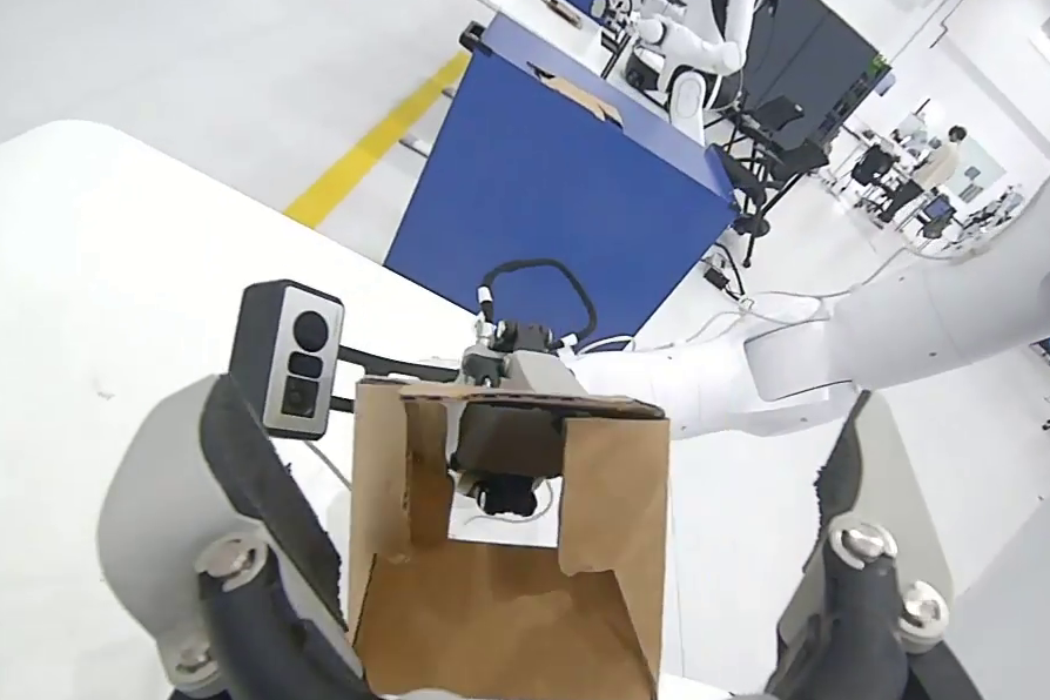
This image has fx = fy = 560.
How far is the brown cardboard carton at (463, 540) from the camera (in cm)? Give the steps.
True size ≈ 8.1 cm
Endpoints: (351, 535), (663, 551)
Size in the image = √((663 - 351)² + (551 - 535)²) = 312 px
Distance from the camera = focal length · true size / size in the image = 560 · 8.1 / 312 = 14.5 cm
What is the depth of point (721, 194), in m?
1.195
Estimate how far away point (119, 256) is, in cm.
48.3
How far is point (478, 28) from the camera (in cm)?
116.2
